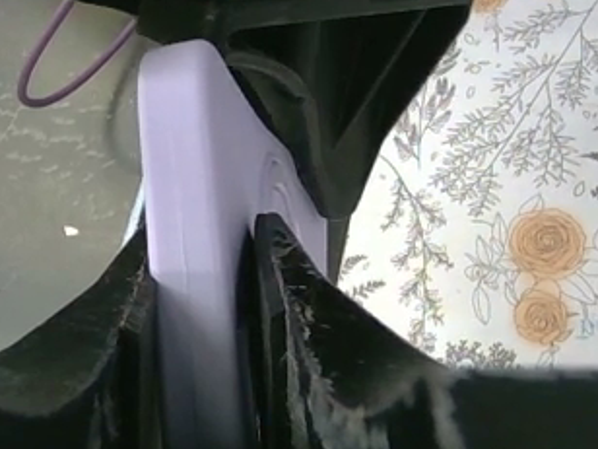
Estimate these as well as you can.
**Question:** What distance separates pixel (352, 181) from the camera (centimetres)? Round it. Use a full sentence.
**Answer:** From the lens, pixel (352, 181) is about 23 centimetres away.

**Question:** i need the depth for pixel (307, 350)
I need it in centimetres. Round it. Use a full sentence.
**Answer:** Pixel (307, 350) sits 8 centimetres from the camera.

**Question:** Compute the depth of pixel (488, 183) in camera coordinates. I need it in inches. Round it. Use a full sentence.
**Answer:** Relative to the camera, pixel (488, 183) sits at a depth of 18 inches.

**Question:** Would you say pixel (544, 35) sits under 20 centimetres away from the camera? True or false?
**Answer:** False

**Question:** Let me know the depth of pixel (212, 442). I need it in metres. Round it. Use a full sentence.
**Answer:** The distance from the camera to pixel (212, 442) is 0.10 metres.

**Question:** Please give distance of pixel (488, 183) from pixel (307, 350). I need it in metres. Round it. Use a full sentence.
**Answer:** A straight line from pixel (488, 183) to pixel (307, 350) would be 0.39 metres long.

